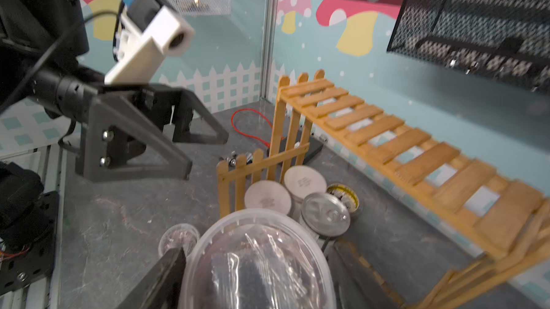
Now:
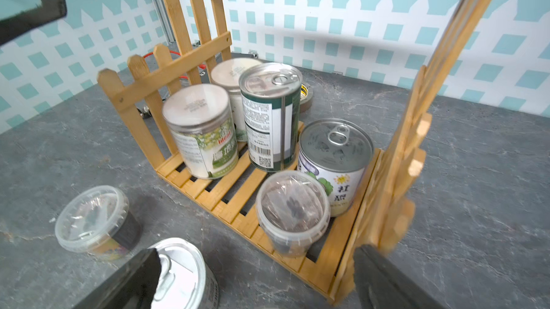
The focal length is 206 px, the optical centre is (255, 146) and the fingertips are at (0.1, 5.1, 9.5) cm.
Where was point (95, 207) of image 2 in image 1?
[182, 237]
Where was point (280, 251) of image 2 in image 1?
out of view
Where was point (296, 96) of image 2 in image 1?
[339, 237]
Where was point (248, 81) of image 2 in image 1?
[309, 204]
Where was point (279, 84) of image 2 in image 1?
[330, 220]
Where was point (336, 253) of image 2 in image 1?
out of view
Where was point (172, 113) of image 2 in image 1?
[250, 201]
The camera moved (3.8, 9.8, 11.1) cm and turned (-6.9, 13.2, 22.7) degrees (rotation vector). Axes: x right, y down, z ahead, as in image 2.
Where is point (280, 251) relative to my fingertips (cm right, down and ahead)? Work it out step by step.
Same point in image 1: out of view, so can't triangulate
Estimated depth ≈ 20.8 cm
Right of the camera ≈ 2.5 cm
Down from the camera ≈ 9.9 cm
From the fingertips = (right, down, depth) − fingertips = (2.5, 9.9, 20.8) − (0.1, 5.1, 9.5) = (2.4, 4.8, 11.3) cm
Between the fingers? no
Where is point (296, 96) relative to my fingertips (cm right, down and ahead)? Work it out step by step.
Same point in image 1: (339, 237)
Lens distortion: small, but non-square pixels can throw off triangulation
Estimated depth ≈ 23.7 cm
Right of the camera ≈ 4.6 cm
Down from the camera ≈ -5.4 cm
From the fingertips = (right, down, depth) − fingertips = (4.6, -5.4, 23.7) − (0.1, 5.1, 9.5) = (4.5, -10.5, 14.2) cm
Between the fingers? no
